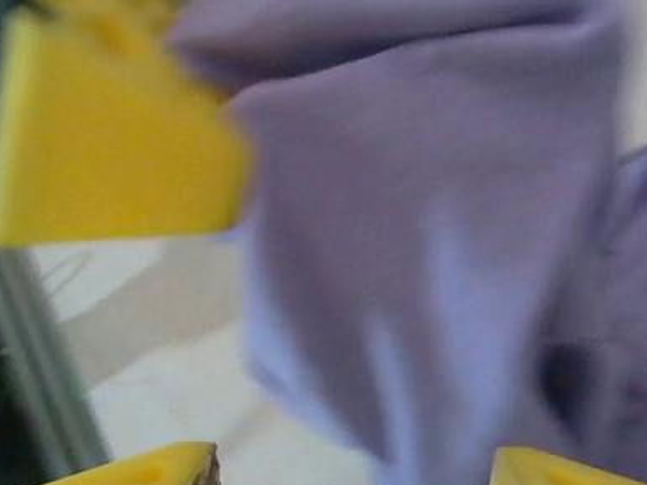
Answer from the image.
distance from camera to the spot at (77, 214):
96 millimeters
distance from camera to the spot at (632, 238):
271 millimeters
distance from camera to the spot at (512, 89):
104 millimeters
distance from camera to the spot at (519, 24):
102 millimeters
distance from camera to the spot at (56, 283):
509 millimeters
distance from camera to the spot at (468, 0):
100 millimeters
